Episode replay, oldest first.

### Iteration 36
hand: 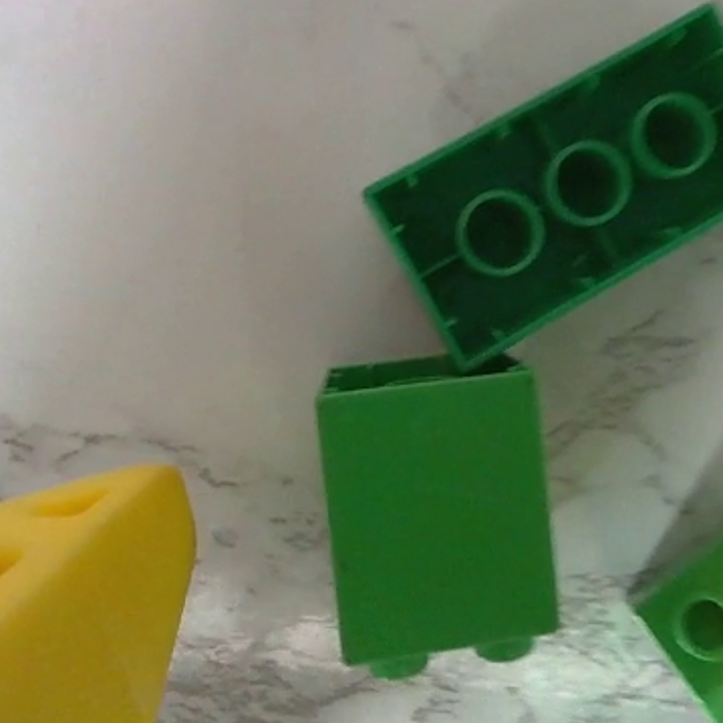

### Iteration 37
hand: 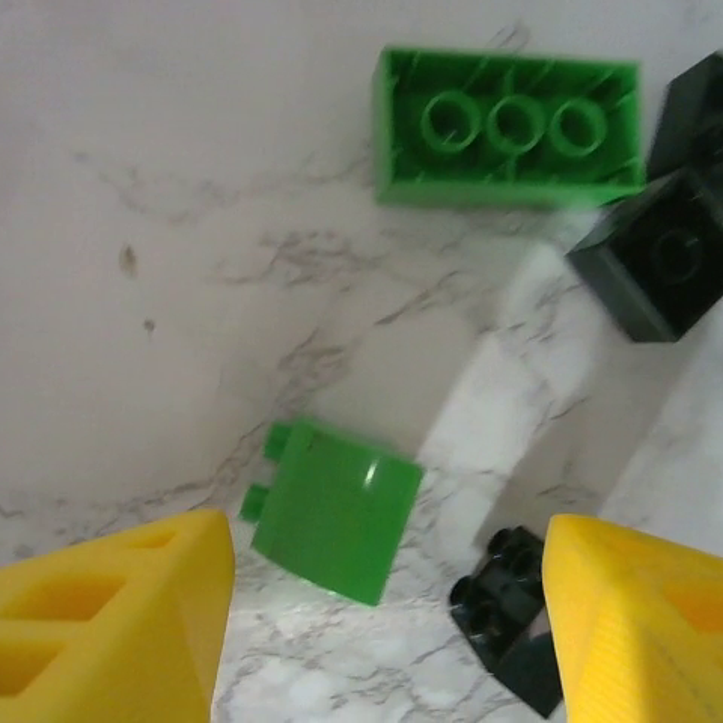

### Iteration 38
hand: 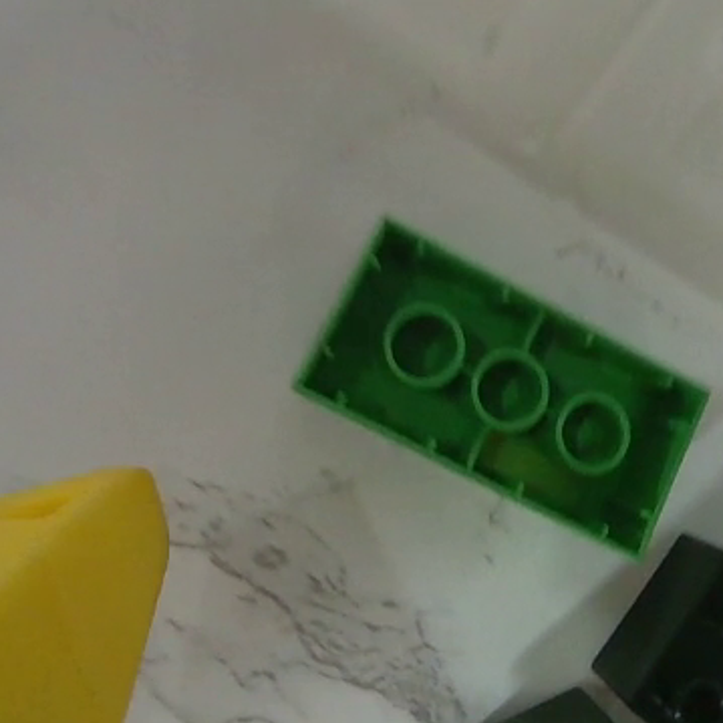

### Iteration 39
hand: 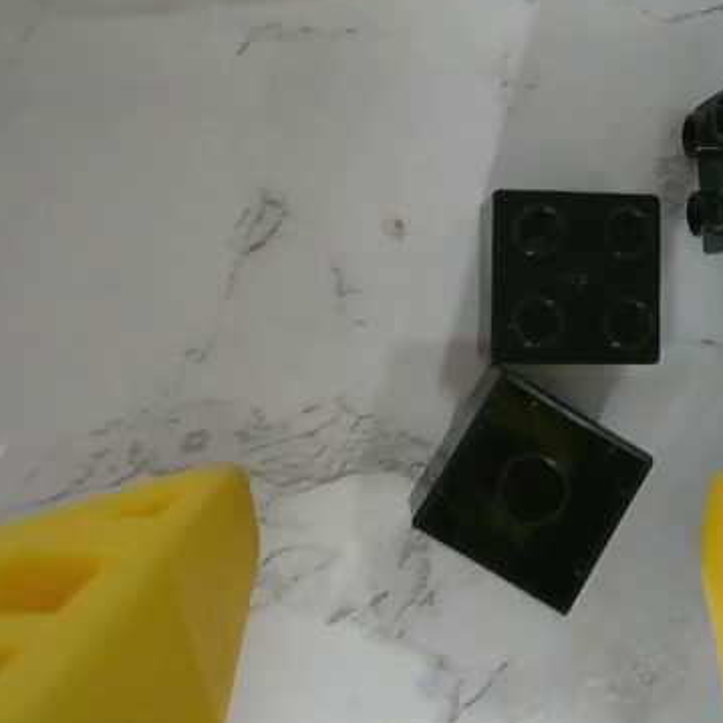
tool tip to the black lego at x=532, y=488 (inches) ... 1.8
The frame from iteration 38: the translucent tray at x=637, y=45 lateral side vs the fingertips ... right
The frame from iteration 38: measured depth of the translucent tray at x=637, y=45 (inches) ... 4.5
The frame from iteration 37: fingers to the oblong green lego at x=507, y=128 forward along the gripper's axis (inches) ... 3.3
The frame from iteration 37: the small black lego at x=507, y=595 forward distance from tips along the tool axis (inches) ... 1.0
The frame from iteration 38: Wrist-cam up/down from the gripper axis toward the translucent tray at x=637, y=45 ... up
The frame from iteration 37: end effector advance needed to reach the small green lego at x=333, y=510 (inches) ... 1.0
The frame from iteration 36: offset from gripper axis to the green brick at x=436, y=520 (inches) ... left 0.2, down 0.5
